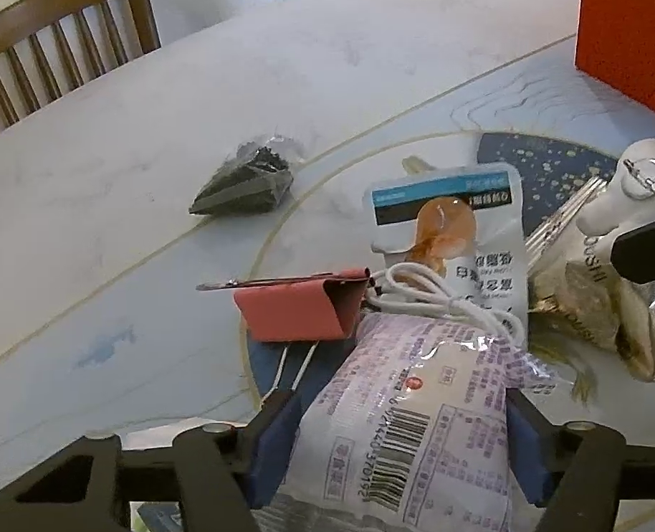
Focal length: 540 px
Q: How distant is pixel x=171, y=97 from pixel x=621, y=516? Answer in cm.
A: Roughly 42.2 centimeters.
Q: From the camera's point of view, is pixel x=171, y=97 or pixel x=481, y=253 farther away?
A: Pixel x=171, y=97.
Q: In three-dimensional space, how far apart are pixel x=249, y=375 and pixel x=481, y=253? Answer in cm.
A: Roughly 11.1 centimeters.
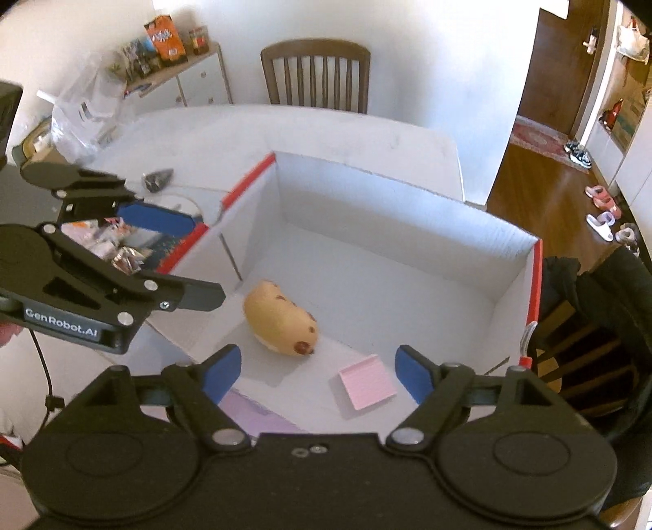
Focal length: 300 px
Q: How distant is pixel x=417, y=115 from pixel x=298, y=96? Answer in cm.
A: Roughly 51.2 centimeters.
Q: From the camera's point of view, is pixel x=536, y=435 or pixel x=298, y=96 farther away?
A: Pixel x=298, y=96.
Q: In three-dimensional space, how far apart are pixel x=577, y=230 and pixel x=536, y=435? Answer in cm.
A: Roughly 199.9 centimeters.
